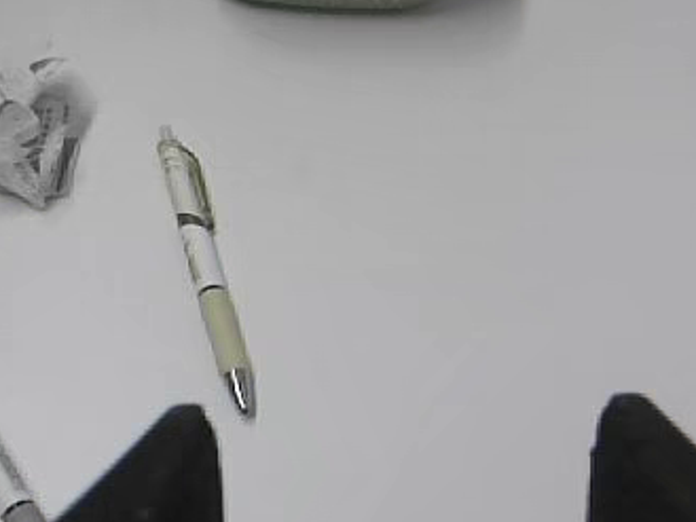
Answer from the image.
The gripper's remaining advance to be level with the pen is 27.1 cm.
The gripper's remaining advance to be level with the waste paper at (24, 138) is 32.6 cm.
With respect to the fingers, the waste paper is located on the left.
Measured sideways from the fingers, the position of the pen is 7.7 cm to the left.
